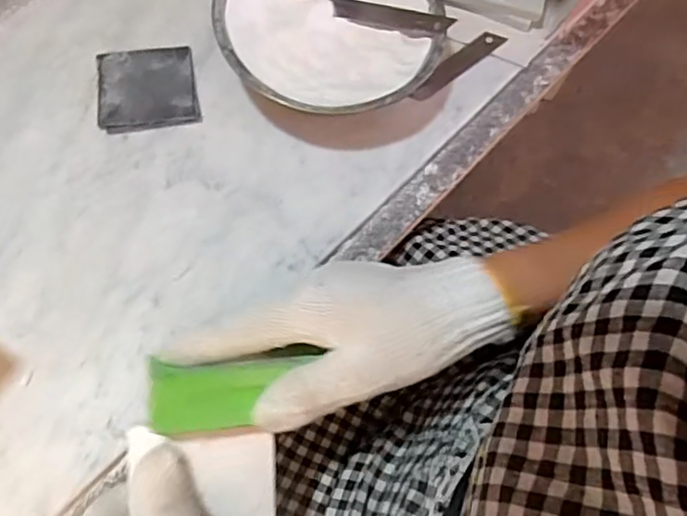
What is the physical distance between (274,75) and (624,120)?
1242 millimetres

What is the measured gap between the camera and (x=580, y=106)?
1.43m

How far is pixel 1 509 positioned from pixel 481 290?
29.9 centimetres

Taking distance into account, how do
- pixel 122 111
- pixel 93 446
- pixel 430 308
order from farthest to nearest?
1. pixel 122 111
2. pixel 93 446
3. pixel 430 308

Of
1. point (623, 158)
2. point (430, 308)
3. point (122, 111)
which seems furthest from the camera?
point (623, 158)

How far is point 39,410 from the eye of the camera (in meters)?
0.38

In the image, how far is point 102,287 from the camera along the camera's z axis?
40.8 centimetres

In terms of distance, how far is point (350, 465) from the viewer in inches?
16.77

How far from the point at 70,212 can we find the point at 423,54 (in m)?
0.27

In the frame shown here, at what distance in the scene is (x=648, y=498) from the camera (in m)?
0.19

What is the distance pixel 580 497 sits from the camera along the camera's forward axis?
217 millimetres

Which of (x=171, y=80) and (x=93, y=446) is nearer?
(x=93, y=446)

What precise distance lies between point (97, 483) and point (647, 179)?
4.491 feet

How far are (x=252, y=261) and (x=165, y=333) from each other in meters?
0.07

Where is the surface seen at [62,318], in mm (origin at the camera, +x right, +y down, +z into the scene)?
(-182, 39, 398)

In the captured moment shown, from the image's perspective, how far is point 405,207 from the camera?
468 millimetres

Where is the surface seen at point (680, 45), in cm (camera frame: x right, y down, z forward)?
(81.7, -52.0, 156.7)

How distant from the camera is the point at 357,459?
0.42 metres

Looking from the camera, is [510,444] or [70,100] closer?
[510,444]

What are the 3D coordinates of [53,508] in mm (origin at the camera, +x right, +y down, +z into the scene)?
(-169, 144, 363)

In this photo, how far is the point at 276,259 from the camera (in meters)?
0.43

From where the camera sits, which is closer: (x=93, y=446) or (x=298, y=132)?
(x=93, y=446)

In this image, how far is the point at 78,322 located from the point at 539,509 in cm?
29.8
